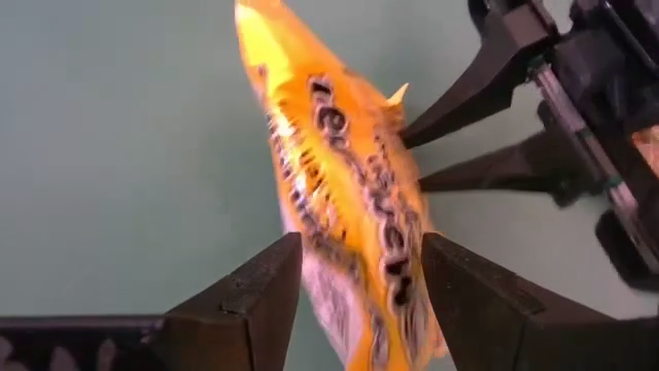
1. If I'm looking through this camera, how far away is the packet located at (345, 196)?
9.8 centimeters
2. What's the camera depth reading for the spot at (313, 325)?
16.4 centimeters
3. Depth reading at the spot at (290, 196)?
9.8 centimeters
4. Is distance camera to the spot at (481, 338) smaller than 4 centimeters? (Y/N)
N
